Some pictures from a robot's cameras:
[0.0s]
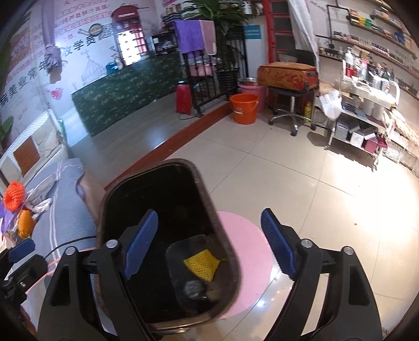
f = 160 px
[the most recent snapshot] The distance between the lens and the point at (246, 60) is 173.5 cm.
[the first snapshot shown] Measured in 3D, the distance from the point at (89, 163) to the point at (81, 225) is 155.6 cm.
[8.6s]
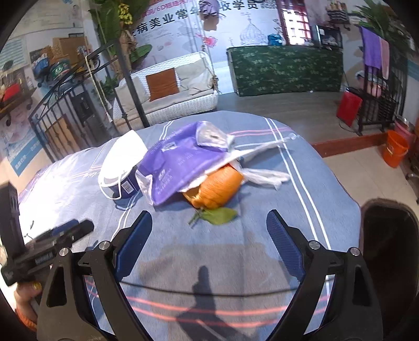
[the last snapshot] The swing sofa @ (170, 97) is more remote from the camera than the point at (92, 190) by 117.3 cm.
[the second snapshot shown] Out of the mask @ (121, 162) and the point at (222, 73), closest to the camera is the mask @ (121, 162).
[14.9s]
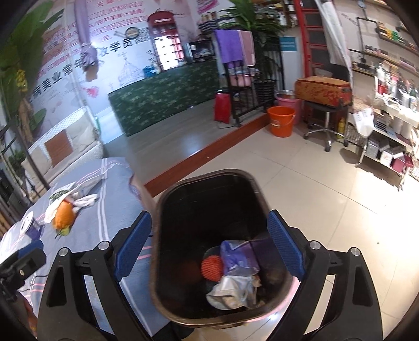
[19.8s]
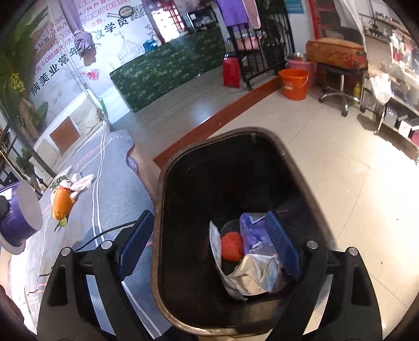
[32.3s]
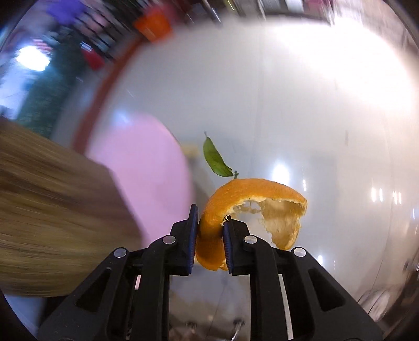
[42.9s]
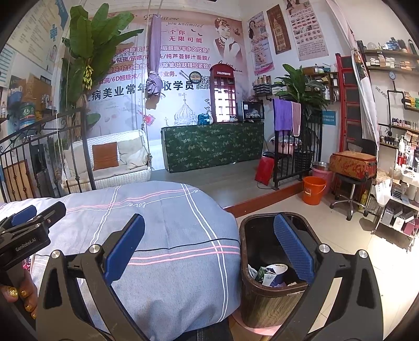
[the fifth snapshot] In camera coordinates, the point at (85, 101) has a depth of 105.9 cm.
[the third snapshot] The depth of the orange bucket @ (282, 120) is 139.6 cm.
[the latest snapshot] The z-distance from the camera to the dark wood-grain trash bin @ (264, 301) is 23.9 cm.
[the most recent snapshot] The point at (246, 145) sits 294.7 cm from the camera.
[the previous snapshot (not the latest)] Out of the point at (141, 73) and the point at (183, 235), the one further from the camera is the point at (141, 73).
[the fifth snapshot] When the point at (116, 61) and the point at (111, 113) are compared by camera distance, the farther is the point at (116, 61).
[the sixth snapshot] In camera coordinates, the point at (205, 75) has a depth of 278.1 cm.
